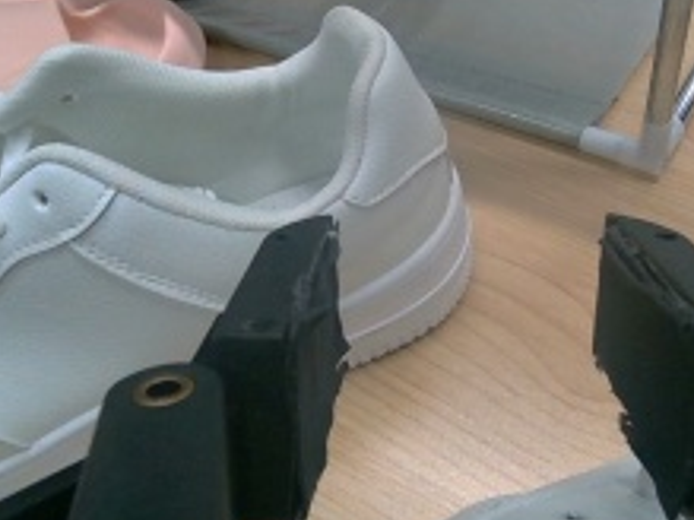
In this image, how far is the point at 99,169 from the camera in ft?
0.581

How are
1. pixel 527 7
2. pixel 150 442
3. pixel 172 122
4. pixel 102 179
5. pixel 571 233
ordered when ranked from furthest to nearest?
pixel 527 7 > pixel 571 233 > pixel 172 122 > pixel 102 179 > pixel 150 442

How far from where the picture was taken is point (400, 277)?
21.8cm

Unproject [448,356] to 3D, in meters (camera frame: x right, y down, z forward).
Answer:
(0.035, 0.033, 0.235)

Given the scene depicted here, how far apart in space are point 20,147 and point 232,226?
7.7 cm

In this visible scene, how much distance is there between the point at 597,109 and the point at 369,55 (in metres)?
0.144

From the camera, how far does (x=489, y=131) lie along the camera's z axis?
11.83 inches

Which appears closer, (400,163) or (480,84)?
(400,163)

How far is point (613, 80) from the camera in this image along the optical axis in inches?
11.86

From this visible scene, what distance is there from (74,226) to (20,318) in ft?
0.109

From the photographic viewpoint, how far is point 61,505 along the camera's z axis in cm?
6.9

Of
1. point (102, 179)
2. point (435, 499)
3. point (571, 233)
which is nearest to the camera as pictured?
point (102, 179)

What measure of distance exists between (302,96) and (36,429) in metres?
0.129

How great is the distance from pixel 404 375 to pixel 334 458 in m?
0.036

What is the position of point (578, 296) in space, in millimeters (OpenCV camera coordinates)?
(83, 13, 239)

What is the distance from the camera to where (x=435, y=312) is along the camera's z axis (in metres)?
0.236

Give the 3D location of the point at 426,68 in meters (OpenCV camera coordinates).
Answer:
(0.040, -0.095, 0.335)

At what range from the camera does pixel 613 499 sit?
3.91 inches

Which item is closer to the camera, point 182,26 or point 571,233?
point 571,233

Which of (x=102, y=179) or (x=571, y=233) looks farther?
(x=571, y=233)

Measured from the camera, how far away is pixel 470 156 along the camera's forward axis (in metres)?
0.294

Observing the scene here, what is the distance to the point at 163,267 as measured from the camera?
187 millimetres

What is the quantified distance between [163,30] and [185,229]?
0.190m
